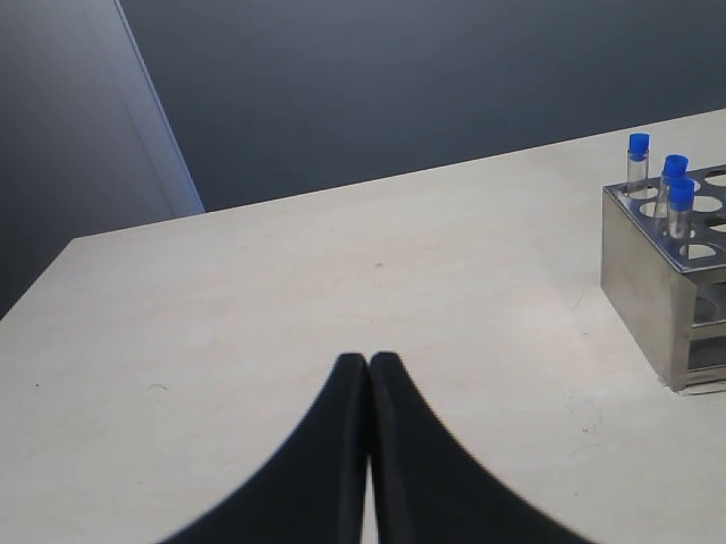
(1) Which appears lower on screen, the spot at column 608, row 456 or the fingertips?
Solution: The spot at column 608, row 456 is lower in the frame.
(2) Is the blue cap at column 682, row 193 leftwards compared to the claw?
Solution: No.
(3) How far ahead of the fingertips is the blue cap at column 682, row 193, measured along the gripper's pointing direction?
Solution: Looks like 8.1in.
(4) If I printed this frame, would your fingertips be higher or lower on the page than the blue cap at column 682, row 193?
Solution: In the frame, the fingertips appear lower than the blue cap at column 682, row 193.
